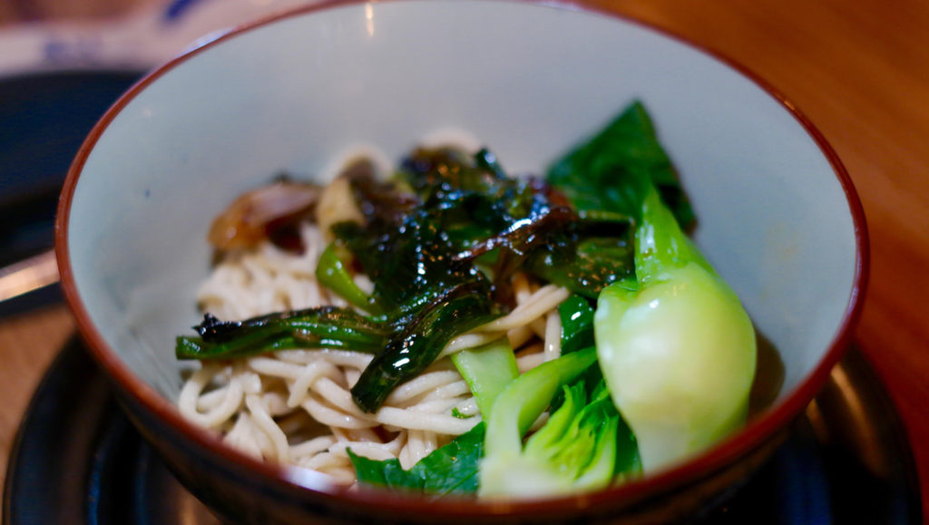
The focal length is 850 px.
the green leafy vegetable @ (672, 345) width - 3 cm.
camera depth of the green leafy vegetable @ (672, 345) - 16 cm.
